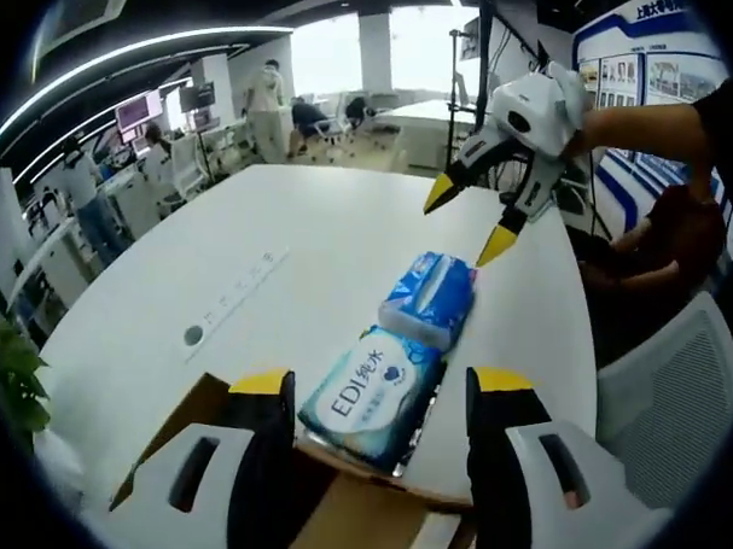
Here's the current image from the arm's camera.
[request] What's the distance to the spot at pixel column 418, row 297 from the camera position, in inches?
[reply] Roughly 12in from the viewpoint.
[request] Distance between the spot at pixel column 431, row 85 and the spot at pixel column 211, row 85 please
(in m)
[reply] roughly 3.70m
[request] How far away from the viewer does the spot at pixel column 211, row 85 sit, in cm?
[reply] It's roughly 232cm from the lens.
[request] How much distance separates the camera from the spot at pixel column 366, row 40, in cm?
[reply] About 337cm from the camera.
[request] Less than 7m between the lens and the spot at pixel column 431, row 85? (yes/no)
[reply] Yes.
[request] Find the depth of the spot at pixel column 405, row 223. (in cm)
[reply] About 53cm.
